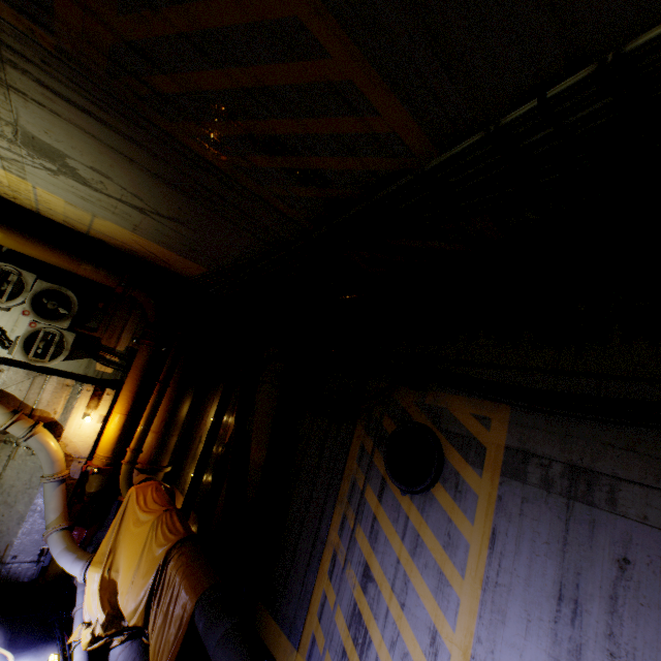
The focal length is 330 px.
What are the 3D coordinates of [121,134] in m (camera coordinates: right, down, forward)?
(-2.21, -2.07, 3.49)

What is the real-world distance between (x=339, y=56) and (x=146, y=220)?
4.73 metres

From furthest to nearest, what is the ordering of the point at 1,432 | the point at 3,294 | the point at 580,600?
the point at 1,432
the point at 3,294
the point at 580,600

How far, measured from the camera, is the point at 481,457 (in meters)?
3.52

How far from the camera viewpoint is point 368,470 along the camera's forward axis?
4500mm

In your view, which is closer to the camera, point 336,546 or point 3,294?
point 336,546

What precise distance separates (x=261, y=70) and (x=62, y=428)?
8.16 meters

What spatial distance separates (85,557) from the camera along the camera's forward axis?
6129mm

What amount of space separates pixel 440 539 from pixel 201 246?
5722 mm

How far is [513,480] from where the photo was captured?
323cm

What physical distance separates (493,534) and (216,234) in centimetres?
535

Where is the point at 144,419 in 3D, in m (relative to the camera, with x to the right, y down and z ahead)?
(-4.17, 2.00, 7.39)

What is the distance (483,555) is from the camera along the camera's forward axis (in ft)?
10.5

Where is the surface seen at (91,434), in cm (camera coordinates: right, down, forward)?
(-537, 233, 742)

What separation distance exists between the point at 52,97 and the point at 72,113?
18cm

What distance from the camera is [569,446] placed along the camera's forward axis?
9.87 ft

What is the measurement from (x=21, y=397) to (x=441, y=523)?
8.22m

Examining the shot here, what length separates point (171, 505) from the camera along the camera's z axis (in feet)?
20.9

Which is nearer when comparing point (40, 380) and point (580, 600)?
point (580, 600)

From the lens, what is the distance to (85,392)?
7.34 m

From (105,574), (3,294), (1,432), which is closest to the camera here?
(105,574)

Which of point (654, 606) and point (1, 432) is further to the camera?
point (1, 432)

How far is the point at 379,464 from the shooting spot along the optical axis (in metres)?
4.40
